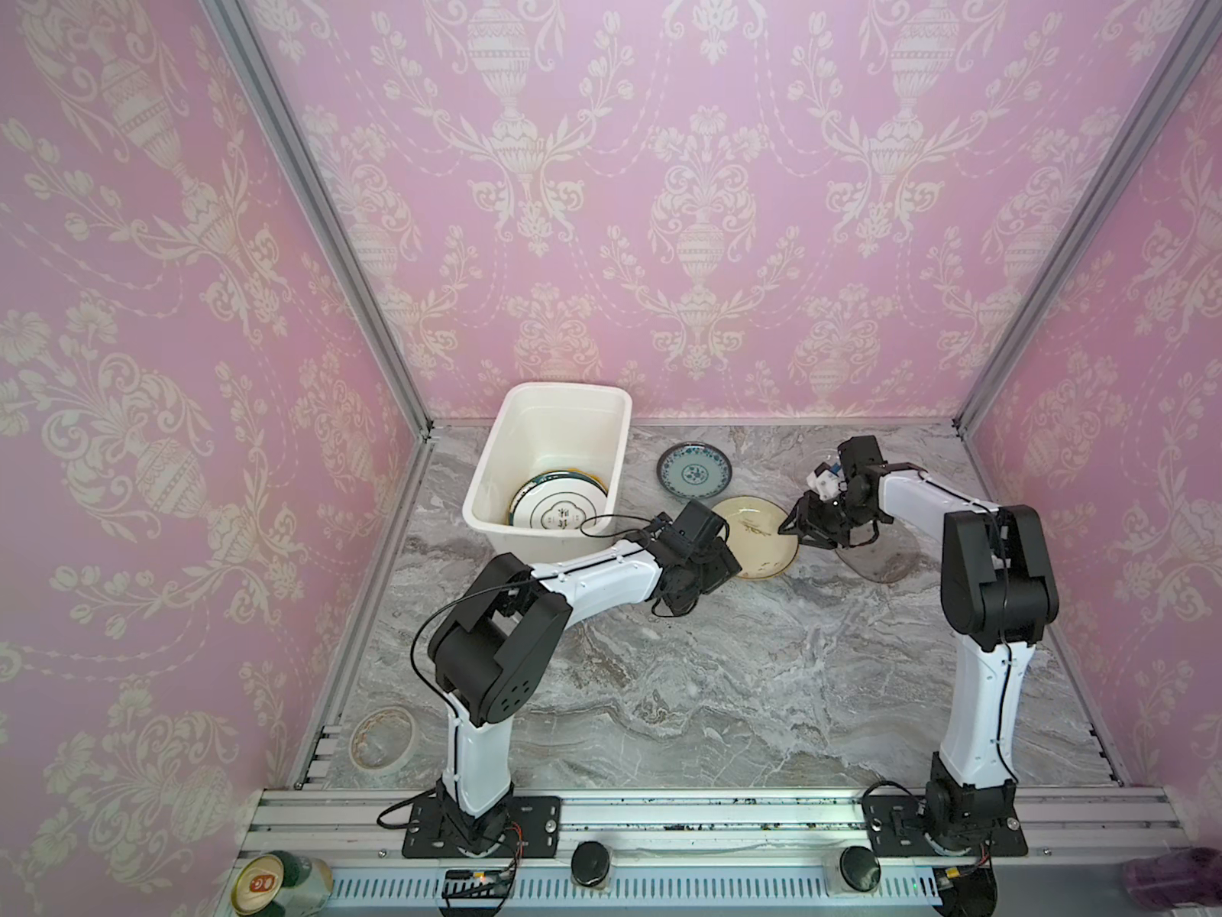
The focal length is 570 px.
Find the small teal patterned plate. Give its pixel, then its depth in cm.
(689, 469), 115.1 cm
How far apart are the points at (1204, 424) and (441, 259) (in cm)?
115.4
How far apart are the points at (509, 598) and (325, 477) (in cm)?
58.0
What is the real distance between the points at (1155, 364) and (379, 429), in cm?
129.7
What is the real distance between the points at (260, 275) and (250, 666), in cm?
53.5
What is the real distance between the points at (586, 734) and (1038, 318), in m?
1.055
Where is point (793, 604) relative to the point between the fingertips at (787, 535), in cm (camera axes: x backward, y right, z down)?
5.2, 0.1, 11.2
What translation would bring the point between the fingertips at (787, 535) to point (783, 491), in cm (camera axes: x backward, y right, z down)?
-10.0, 1.5, -7.6
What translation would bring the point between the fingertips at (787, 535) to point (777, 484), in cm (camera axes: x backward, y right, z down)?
-10.8, 0.5, -9.1
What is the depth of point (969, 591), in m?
0.572
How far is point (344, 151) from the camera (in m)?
0.849
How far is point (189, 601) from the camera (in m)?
0.672
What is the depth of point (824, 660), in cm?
90.3
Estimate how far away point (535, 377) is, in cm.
117.7
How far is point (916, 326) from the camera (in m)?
1.088
